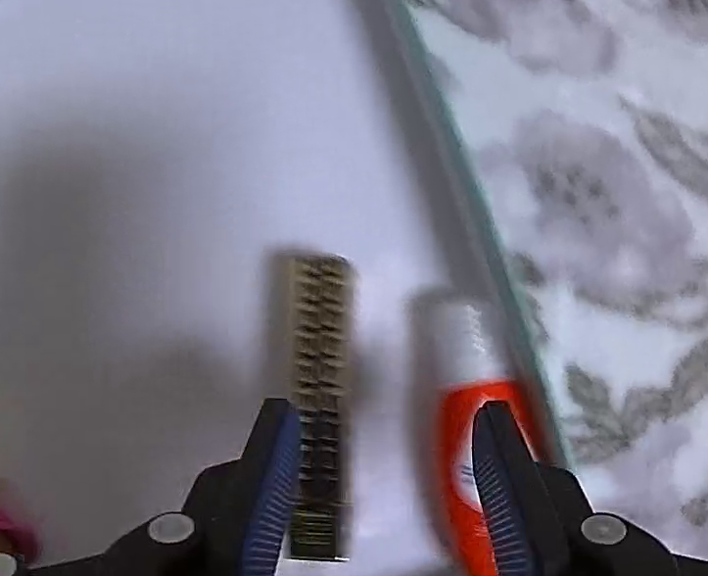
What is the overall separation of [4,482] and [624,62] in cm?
26.7

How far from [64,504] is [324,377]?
0.101 m

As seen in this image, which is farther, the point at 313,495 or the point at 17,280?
the point at 17,280

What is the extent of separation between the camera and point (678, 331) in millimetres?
169

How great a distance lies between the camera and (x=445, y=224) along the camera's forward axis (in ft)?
0.600

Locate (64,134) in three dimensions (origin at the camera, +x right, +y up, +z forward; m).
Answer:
(-0.112, 0.057, 0.208)

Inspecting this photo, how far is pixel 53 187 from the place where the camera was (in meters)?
0.202

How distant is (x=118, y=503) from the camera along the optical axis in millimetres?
170

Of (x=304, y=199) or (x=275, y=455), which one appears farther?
(x=304, y=199)

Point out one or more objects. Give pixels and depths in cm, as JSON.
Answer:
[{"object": "orange-and-white tube", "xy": [456, 411], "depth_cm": 15.3}]

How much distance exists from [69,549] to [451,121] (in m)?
0.177

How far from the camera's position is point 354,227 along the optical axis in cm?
18.6

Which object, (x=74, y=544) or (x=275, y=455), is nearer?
(x=275, y=455)

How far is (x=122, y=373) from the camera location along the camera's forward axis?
0.592ft

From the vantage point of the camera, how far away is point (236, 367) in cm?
17.8

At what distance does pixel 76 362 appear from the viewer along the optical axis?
183 millimetres

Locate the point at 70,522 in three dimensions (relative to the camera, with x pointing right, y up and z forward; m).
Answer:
(-0.092, -0.076, 0.169)

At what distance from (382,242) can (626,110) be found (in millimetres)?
100
